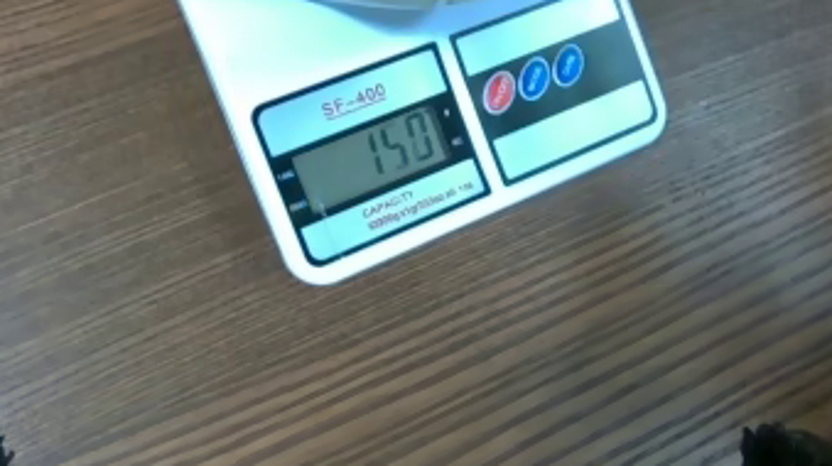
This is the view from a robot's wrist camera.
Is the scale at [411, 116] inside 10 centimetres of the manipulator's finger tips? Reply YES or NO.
NO.
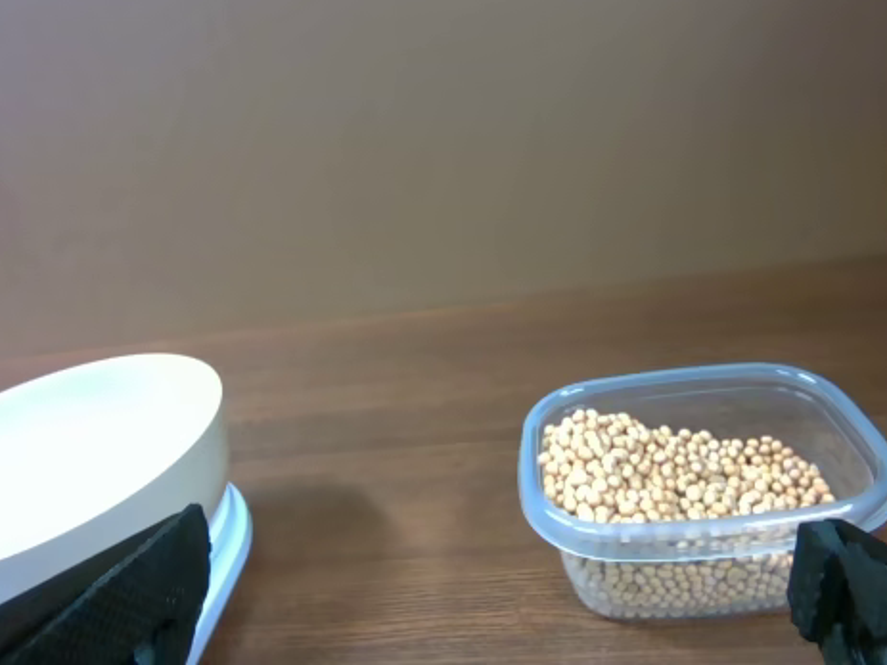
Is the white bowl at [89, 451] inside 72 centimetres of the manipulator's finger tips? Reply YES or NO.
YES.
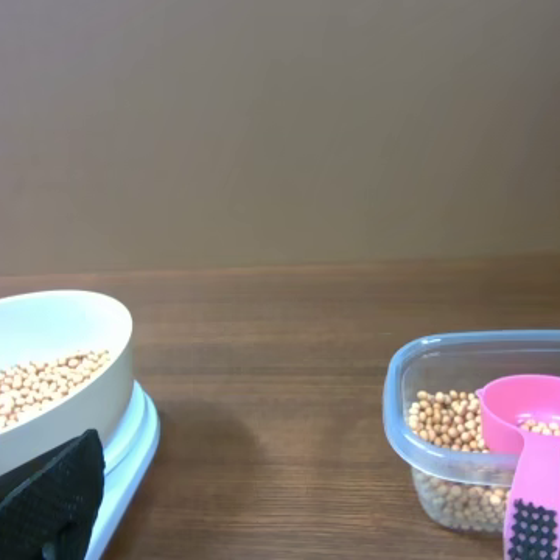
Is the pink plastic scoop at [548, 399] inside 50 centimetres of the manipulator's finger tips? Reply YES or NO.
YES.
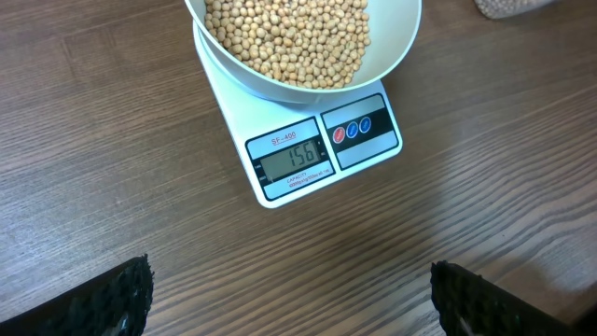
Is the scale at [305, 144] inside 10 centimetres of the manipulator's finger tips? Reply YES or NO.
NO.
